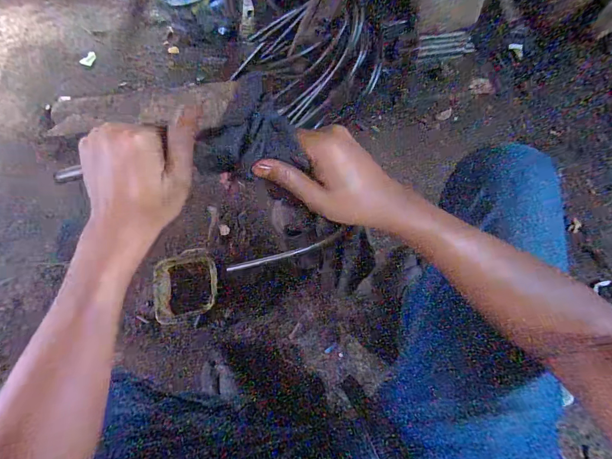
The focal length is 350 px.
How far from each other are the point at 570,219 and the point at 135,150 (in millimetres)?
393

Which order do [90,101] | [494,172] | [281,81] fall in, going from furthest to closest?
[90,101]
[281,81]
[494,172]

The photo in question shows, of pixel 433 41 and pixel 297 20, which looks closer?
pixel 433 41

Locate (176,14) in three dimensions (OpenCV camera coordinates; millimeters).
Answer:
(-372, -621, 977)

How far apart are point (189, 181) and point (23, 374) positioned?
7.11 inches

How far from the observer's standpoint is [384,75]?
2.226 ft

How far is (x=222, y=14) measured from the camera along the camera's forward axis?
39.23 inches

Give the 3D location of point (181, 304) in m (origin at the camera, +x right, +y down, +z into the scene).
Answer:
(-0.285, 0.169, 0.804)

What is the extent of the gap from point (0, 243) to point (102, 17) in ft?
2.82

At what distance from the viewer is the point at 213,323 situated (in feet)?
2.57

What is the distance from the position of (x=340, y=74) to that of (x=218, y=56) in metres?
0.54

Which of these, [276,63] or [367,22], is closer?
[367,22]

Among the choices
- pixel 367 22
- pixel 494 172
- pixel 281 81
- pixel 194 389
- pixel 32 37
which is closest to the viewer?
pixel 494 172

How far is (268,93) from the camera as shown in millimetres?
823

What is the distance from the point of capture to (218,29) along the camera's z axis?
1.02 meters

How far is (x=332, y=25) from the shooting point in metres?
0.69

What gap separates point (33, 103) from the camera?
1.11m

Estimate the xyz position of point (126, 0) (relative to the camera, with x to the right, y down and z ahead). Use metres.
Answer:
(-0.674, -0.861, 1.275)

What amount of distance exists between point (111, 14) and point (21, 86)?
40.7 cm

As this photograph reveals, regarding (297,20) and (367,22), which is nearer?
(367,22)

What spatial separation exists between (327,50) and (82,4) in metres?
1.15

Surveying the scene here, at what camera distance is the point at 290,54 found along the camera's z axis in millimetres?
770

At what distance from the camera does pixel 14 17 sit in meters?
1.24
